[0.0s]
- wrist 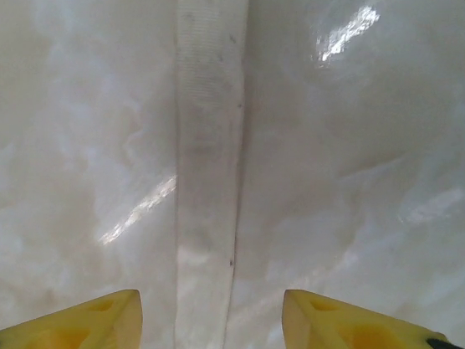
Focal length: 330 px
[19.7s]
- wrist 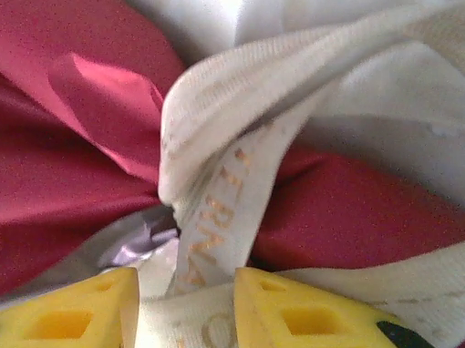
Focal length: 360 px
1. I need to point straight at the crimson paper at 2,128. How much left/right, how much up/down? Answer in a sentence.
Lining up the fingers on the crimson paper at 2,128 means moving them 0.068 m to the left and 0.022 m up.
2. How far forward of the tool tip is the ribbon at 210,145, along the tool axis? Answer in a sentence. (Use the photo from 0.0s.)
Moving straight along its axis, the tool tip reaches the level of the ribbon at 210,145 after 0.049 m.
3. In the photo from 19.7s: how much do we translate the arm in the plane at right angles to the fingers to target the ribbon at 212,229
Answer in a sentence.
The sideways and vertical offset from the gripper's axis to the ribbon at 212,229 is 0.007 m to the right and 0.010 m up.
